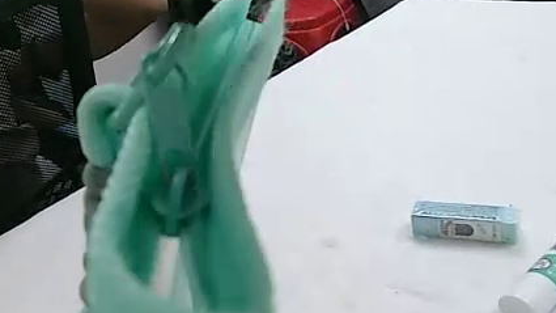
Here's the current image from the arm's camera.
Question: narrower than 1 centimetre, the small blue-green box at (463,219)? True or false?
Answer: false

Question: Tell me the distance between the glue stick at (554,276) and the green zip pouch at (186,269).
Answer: Roughly 25.6 centimetres.

